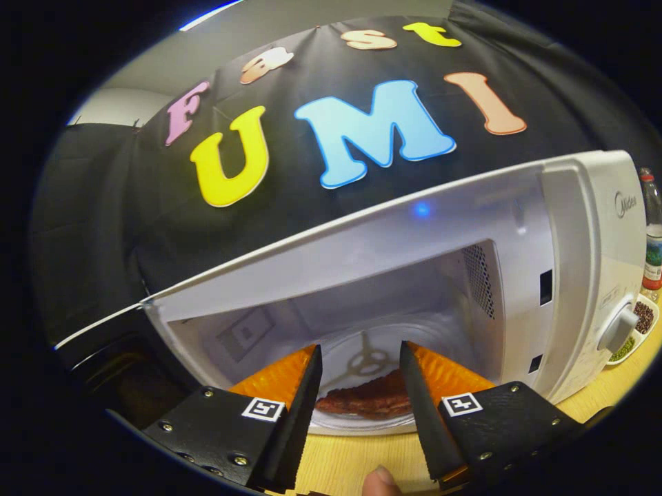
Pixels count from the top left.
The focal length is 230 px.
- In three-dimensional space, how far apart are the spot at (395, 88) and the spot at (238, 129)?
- roughly 19in
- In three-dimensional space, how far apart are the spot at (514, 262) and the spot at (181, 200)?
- roughly 33in
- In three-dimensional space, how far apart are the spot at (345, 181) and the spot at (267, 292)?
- roughly 18in
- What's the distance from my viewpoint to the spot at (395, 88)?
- roughly 18in
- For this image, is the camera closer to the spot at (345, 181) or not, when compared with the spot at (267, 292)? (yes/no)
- no
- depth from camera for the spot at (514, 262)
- roughly 3in
